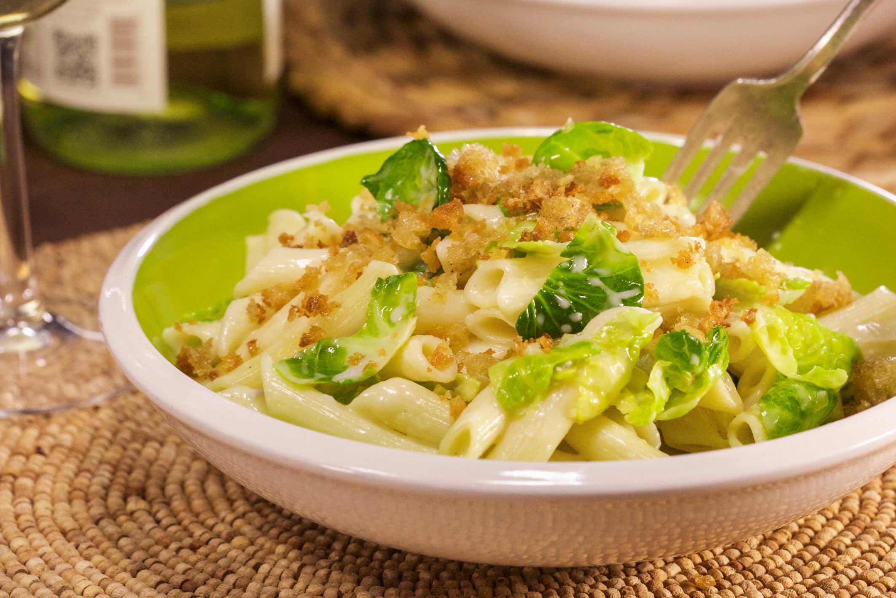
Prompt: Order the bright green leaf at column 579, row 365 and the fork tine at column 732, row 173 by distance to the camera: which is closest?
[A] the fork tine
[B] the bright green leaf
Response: [B]

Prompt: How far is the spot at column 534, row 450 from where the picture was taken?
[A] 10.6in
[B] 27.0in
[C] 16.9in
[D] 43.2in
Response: [C]

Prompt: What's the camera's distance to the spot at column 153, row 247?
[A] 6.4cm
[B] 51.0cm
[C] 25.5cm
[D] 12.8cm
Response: [B]

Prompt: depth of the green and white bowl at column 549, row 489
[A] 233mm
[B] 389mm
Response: [B]

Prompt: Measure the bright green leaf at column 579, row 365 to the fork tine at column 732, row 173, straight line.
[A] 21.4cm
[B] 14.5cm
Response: [B]

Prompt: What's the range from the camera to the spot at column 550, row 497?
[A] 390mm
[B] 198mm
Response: [A]

